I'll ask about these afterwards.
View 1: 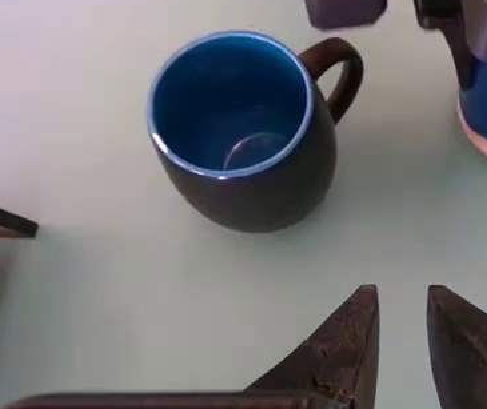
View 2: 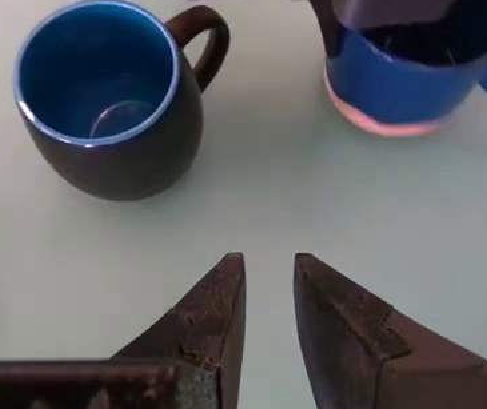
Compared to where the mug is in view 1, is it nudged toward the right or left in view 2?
Left
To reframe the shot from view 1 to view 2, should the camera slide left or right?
Right
